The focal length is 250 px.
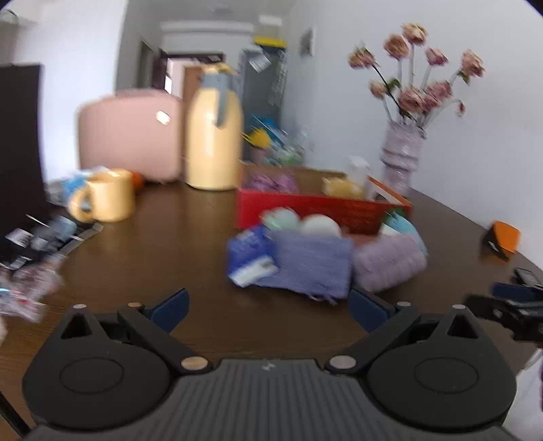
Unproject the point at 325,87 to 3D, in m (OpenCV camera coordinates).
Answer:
(0.439, -1.097, 1.758)

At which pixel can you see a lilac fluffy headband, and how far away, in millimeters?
(387, 261), 275 millimeters

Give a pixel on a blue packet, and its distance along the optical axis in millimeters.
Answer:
(248, 257), 285 millimeters

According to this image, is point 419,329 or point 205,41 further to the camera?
point 205,41

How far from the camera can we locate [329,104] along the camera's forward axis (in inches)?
68.03

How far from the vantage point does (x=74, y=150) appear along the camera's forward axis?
7.197ft

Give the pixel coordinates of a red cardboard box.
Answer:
[322,210]

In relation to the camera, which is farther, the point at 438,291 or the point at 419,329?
the point at 438,291

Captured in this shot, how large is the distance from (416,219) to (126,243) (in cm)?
64.7

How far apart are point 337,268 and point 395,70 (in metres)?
1.185

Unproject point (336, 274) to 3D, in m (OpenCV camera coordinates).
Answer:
(0.075, 0.054, 0.278)

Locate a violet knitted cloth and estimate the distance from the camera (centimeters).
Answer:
(312, 264), 29.0 centimeters

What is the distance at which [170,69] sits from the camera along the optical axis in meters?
3.924

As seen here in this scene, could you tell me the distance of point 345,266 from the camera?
28.0 cm

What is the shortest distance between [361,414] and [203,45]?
510.2 centimetres

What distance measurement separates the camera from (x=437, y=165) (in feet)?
2.615

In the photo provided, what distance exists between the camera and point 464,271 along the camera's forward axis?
0.356m

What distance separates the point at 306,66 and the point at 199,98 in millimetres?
2064

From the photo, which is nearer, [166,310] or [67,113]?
[166,310]

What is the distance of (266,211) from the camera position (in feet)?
1.347

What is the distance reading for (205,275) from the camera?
30.4cm
